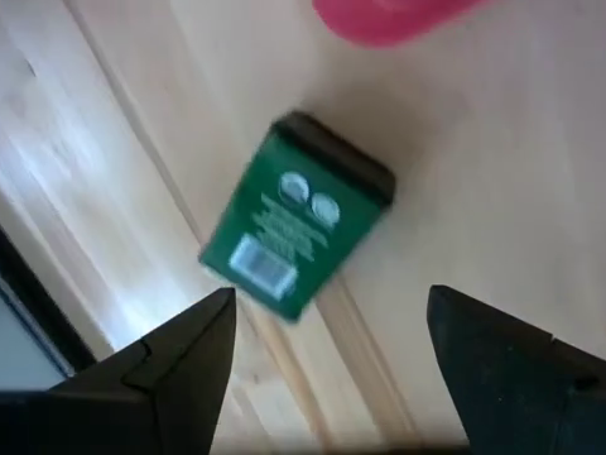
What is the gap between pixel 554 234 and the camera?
18.0cm

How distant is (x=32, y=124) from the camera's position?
22.3 centimetres

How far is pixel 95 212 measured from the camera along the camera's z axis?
0.785ft

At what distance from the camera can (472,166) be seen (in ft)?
0.578

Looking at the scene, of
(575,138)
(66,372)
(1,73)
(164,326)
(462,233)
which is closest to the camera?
(164,326)

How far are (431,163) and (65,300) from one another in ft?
0.842

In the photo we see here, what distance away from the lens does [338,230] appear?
170mm

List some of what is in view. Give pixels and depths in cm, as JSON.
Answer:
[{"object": "dark lid", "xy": [335, 153], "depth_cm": 16.5}]

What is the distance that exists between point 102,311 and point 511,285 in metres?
0.251

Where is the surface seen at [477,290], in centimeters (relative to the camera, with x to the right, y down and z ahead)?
(8.5, 3.1, 20.1)

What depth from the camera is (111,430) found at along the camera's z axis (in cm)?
4.8

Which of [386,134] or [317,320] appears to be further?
[317,320]

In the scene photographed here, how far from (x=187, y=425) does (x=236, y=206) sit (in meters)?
0.115

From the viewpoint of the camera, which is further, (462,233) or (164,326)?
(462,233)

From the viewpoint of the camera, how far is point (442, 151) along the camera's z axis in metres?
0.177

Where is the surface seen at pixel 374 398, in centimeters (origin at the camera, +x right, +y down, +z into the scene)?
(4.3, 10.5, 24.9)

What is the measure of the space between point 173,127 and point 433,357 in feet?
0.601

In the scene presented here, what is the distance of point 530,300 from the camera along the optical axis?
19.6 cm
